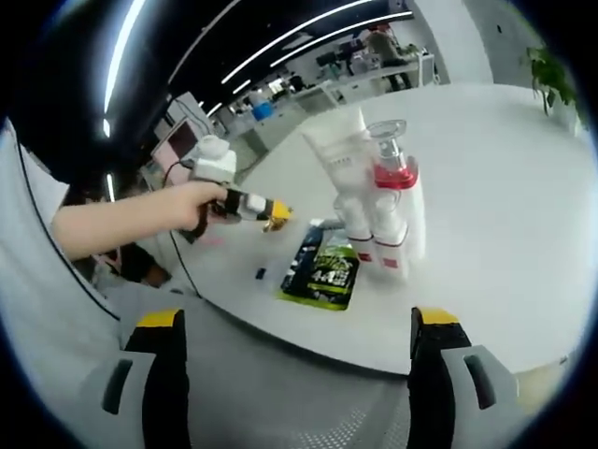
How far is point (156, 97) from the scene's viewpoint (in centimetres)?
42.7

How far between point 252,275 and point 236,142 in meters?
3.74

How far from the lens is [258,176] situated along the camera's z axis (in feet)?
2.49

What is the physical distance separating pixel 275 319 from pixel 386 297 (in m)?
0.16

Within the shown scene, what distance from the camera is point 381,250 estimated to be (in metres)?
0.17

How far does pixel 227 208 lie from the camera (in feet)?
0.98

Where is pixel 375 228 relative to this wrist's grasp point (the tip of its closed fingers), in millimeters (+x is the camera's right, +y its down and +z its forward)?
(57, -52, 34)

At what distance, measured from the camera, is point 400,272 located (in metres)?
0.18

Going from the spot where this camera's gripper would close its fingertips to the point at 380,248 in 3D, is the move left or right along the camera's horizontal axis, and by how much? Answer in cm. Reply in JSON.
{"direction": "right", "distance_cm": 6.7}

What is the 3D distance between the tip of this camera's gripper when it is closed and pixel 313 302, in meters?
0.13

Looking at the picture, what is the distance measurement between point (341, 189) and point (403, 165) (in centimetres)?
7.0

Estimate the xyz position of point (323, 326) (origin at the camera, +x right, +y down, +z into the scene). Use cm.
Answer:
(3.4, 12.5, 21.9)

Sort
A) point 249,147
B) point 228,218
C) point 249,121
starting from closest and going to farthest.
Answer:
point 228,218 < point 249,121 < point 249,147

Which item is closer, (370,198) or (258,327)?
(370,198)

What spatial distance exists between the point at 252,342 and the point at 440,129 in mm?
631

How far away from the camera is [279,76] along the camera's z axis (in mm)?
4324

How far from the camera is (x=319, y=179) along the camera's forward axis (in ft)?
1.60

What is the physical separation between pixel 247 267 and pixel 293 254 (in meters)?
0.11

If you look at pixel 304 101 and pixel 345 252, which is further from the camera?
pixel 304 101

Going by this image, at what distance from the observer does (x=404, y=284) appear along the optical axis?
0.665 ft

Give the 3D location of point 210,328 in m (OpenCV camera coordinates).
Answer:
(-0.159, 0.193, 0.306)

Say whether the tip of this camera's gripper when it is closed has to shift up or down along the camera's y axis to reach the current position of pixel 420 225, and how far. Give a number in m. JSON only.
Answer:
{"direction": "up", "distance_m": 0.054}

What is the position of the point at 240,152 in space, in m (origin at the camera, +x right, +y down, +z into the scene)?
(-1.102, -1.438, 3.620)

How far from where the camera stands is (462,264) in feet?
0.56

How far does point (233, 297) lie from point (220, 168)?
22.8 centimetres

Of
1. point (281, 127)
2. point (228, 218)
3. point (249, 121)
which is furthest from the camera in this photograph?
point (249, 121)

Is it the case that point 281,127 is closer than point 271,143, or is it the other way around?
point 281,127
